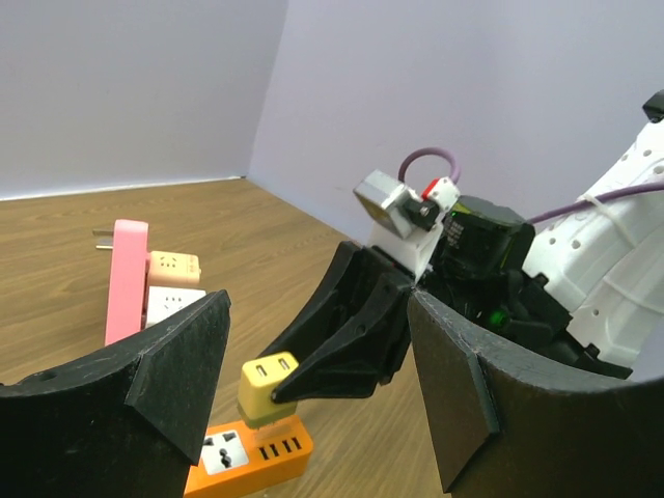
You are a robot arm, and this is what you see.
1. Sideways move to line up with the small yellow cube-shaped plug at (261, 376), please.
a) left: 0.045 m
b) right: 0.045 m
a
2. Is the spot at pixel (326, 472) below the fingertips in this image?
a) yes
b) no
a
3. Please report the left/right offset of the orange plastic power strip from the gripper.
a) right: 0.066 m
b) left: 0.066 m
b
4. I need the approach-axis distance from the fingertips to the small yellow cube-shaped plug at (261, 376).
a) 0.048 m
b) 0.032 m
b
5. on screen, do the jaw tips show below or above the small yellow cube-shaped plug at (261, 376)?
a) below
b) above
b
